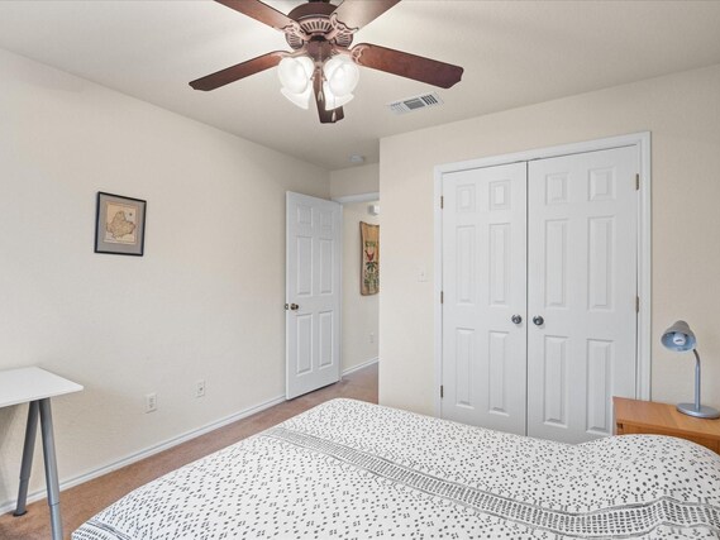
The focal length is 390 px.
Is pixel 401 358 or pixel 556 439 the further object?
pixel 401 358

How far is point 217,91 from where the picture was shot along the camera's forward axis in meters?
2.50

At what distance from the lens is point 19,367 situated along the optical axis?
2.05 m

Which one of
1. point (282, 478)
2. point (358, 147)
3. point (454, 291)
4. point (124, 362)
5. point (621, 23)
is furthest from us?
point (358, 147)

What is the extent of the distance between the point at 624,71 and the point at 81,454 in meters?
3.92

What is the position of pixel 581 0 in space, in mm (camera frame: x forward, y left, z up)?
(1727, -942, 1151)

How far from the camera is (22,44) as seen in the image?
6.49 feet

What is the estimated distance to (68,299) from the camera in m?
2.27

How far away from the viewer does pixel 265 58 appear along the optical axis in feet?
5.24

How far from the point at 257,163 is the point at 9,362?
2315mm

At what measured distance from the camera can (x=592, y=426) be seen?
2.60m

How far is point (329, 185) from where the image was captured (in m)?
4.50

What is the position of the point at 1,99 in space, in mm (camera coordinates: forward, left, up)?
(2007, 1899, 905)

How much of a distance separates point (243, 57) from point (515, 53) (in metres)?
1.46

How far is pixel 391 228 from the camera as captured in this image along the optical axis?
10.9 feet

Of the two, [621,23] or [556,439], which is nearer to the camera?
[621,23]

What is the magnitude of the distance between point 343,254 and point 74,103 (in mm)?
3005

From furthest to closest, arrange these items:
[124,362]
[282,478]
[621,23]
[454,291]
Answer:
[454,291]
[124,362]
[621,23]
[282,478]

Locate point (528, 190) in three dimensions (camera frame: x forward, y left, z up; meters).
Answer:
(2.81, -1.17, 0.56)

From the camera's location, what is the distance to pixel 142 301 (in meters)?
2.66

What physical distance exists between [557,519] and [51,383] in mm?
2148

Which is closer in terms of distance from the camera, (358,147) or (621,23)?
(621,23)

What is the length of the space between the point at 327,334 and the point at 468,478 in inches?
120
